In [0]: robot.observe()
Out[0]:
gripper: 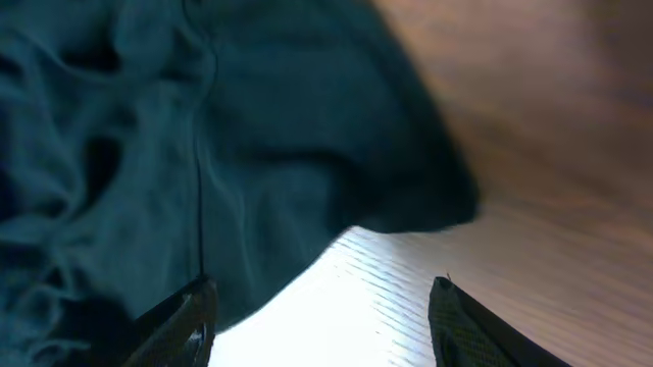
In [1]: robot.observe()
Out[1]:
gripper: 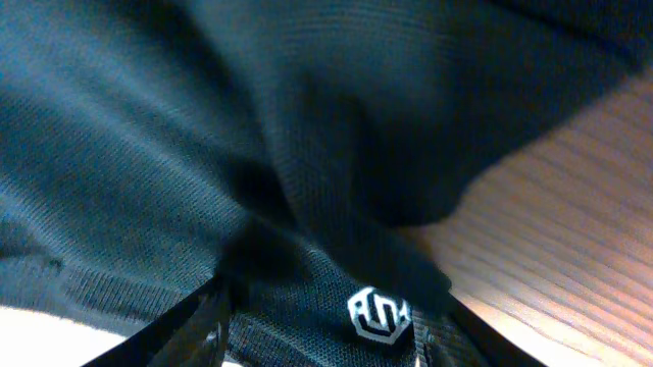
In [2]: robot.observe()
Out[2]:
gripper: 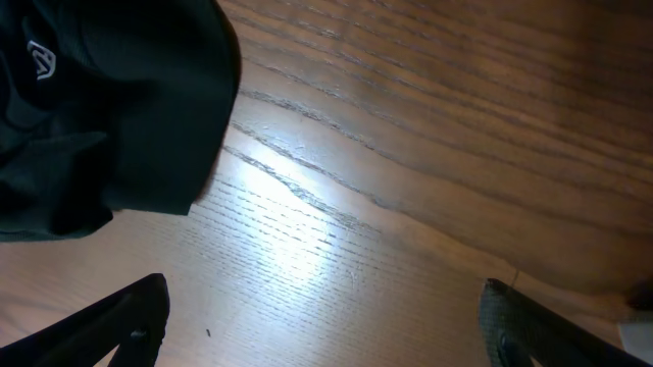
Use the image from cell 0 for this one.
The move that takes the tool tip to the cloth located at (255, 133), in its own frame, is 3.7 cm left, 2.1 cm up and 10.2 cm forward.
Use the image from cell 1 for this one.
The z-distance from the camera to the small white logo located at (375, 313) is 9.3 cm.
